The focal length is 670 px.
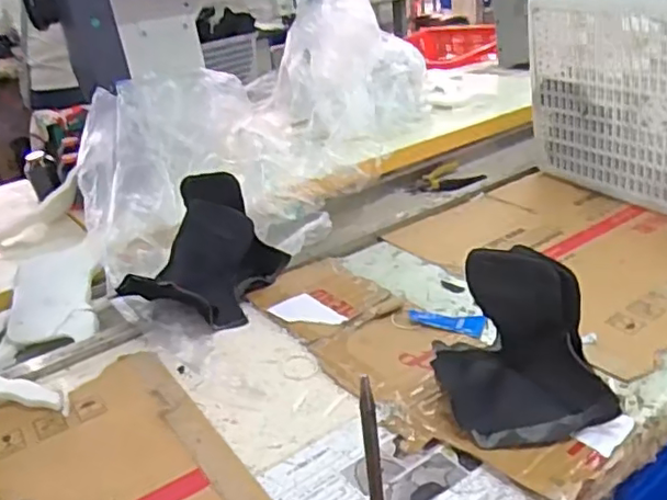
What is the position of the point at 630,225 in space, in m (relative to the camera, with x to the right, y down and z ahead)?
(0.472, -0.039, 1.073)

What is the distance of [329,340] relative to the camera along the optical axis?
0.847m

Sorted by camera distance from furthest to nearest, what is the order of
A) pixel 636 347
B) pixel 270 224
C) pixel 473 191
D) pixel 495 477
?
pixel 473 191 > pixel 270 224 > pixel 636 347 > pixel 495 477

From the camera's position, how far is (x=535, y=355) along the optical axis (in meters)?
0.673

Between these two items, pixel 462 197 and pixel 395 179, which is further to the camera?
pixel 395 179

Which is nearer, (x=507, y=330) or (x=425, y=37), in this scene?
(x=507, y=330)

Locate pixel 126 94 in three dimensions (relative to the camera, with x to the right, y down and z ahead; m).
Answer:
(-0.365, -0.274, 1.187)

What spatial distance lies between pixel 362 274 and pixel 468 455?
0.409 meters

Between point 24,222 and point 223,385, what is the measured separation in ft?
2.256

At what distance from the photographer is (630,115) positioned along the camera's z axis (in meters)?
1.074

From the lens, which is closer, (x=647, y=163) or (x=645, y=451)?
(x=645, y=451)

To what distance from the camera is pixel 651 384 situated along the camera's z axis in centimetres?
73.7

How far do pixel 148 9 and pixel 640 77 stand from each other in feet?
2.908

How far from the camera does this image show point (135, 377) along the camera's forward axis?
32.11 inches

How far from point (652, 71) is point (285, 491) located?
2.665ft

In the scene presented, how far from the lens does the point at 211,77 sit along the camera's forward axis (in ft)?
3.899

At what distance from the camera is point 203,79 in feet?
3.853

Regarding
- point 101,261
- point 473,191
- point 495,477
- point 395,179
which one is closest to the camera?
point 495,477

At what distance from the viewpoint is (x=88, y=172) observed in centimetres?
109.0

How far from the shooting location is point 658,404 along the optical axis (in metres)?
0.708

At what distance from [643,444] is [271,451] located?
1.224ft

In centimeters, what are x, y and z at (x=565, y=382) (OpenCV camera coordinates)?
(22.8, 13.0, 66.3)

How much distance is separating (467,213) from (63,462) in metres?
0.741
